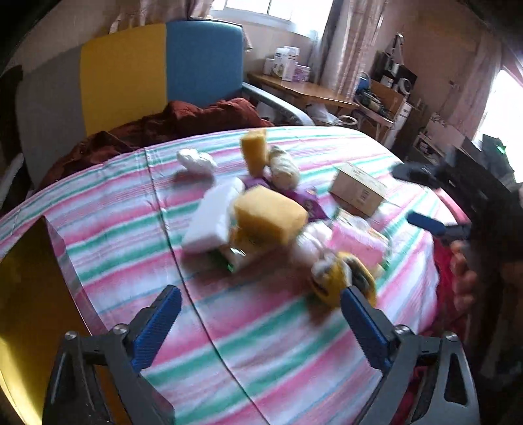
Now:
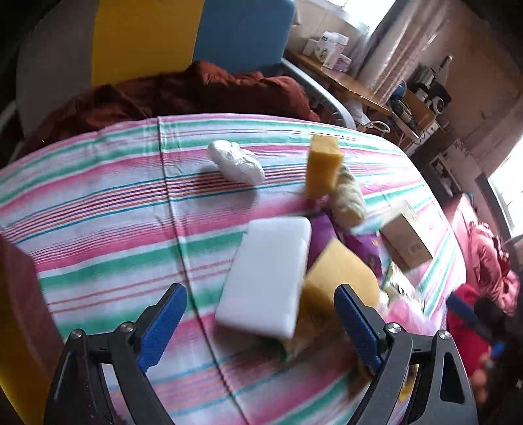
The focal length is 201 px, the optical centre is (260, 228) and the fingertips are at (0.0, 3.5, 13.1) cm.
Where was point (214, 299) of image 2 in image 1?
[182, 238]
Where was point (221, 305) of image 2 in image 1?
[184, 237]
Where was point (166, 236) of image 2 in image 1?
[153, 210]
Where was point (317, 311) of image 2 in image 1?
[252, 233]
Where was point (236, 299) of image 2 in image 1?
[193, 230]
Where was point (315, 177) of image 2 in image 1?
[250, 157]
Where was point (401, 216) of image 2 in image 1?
[340, 171]
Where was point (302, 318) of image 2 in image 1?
[243, 240]
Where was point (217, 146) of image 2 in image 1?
[181, 153]
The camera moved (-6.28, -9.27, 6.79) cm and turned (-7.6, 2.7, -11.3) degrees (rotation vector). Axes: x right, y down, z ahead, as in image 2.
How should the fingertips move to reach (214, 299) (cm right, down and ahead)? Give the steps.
In image 1: (182, 238)
Lens distortion: small
With the camera's turn undone = (182, 238) rotated by (7.6, -2.7, 11.3) degrees = (173, 195)
Shift in y = 195 - 299 = -104 px
Pixels from centre = 195 - 228 = -33 px
Depth = (focal length * move down - pixels from centre * move ahead) / shift = (201 * (-9.27) - (-33) * 6.79) / (-104) = (-1863.27 - (-224.07)) / (-104) = -1639.2 / (-104) = 15.8 cm
Right of the camera ≈ -3.8 cm
Down from the camera ≈ 5.9 cm
Offset = (right, down, depth) - fingertips = (-3.8, 5.9, 15.8) - (0.0, 3.5, 13.1) = (-3.8, 2.4, 2.7) cm
Would the fingertips close on that exact spot? no
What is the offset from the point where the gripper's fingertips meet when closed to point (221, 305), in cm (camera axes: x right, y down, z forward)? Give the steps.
In image 1: (184, 237)
Lens distortion: small
With the camera's turn undone = (184, 237) rotated by (7.6, -2.7, 11.3) degrees = (175, 194)
Shift in y = 194 - 305 = -111 px
Pixels from centre = 194 - 228 = -34 px
Depth = (focal length * move down - pixels from centre * move ahead) / shift = (201 * (-9.27) - (-34) * 6.79) / (-111) = (-1863.27 - (-230.86)) / (-111) = -1632.41 / (-111) = 14.7 cm
Right of the camera ≈ -3.1 cm
Down from the camera ≈ 6.0 cm
Offset = (right, down, depth) - fingertips = (-3.1, 6.0, 14.7) - (0.0, 3.5, 13.1) = (-3.1, 2.5, 1.6) cm
Would the fingertips close on that exact spot? no
